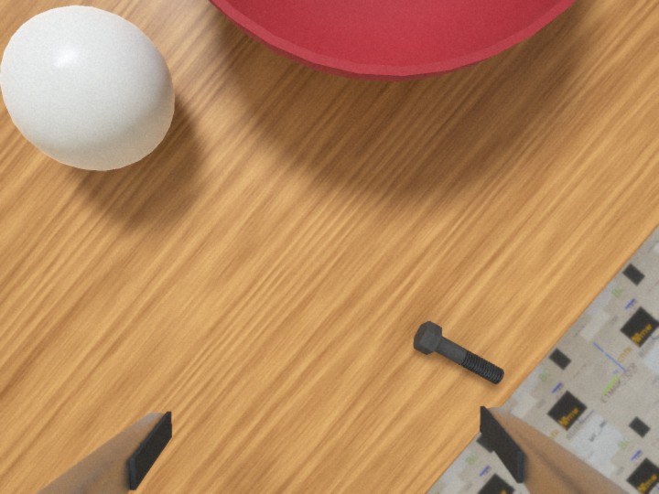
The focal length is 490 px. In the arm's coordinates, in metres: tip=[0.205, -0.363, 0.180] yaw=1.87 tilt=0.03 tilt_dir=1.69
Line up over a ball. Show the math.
Ball: pixel (87, 88)
Where the gripper would land: (320, 346)
Offset right in the picture: about -0.075 m
Offset up in the picture: about 0.104 m
Picture right, in the arm's axes = (cos(yaw), sin(yaw)) = (cos(1.87), sin(1.87)) = (-0.295, 0.956)
Picture up, in the arm's axes = (-sin(yaw), cos(yaw)) = (-0.956, -0.295)
Move = offset right * picture right + offset up * picture up = -0.075 * (-0.295, 0.956) + 0.104 * (-0.956, -0.295) = (-0.077, -0.102) m
New position = tip + move = (0.205, -0.363) + (-0.077, -0.102) = (0.128, -0.465) m
Distance to move = sqrt((-0.077)^2 + (-0.102)^2) = 0.128 m
Lined up before the move (within 0.02 m)? 0.128 >= 0.02, so no
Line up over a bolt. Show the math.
Bolt: pixel (454, 352)
Where the gripper would land: (320, 346)
Offset right in the picture: about 0.059 m
Offset up in the picture: about -0.002 m
Picture right, in the arm's axes = (cos(yaw), sin(yaw)) = (cos(1.87), sin(1.87)) = (-0.295, 0.956)
Picture up, in the arm's axes = (-sin(yaw), cos(yaw)) = (-0.956, -0.295)
Move = offset right * picture right + offset up * picture up = 0.059 * (-0.295, 0.956) + (-0.002) * (-0.956, -0.295) = (-0.015, 0.057) m
New position = tip + move = (0.205, -0.363) + (-0.015, 0.057) = (0.190, -0.306) m
Distance to move = sqrt((-0.015)^2 + 0.057^2) = 0.059 m
Lined up before the move (within 0.02 m)? 0.059 >= 0.02, so no
